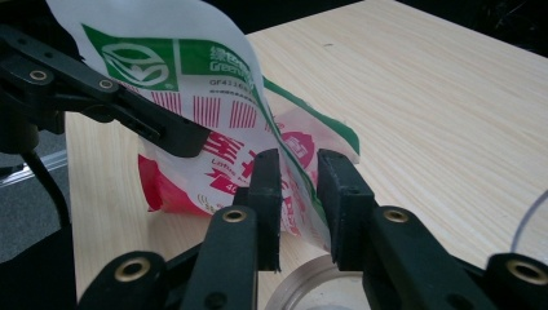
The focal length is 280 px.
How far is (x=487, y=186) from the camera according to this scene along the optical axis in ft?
0.818

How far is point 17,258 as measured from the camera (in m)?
0.302

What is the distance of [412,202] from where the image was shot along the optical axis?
0.242m

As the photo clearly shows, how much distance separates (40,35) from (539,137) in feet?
1.363

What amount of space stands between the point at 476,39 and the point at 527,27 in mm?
1521

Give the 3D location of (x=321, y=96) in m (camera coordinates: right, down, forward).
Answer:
(0.060, -0.074, 0.350)

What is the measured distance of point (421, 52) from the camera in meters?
0.411

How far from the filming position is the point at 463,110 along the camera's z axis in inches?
12.60

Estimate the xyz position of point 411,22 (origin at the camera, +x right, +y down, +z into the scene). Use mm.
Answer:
(240, -231, 482)

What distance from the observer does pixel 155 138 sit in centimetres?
13.5

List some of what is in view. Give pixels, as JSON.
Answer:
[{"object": "bag", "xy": [212, 97]}]

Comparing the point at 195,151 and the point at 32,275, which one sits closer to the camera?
the point at 195,151

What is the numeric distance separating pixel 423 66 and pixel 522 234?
250 mm

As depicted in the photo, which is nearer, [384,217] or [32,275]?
[384,217]

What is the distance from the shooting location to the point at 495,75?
36.4cm

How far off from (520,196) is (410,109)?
0.135 metres

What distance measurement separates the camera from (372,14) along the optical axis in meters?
0.510

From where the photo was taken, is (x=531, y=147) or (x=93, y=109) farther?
(x=531, y=147)
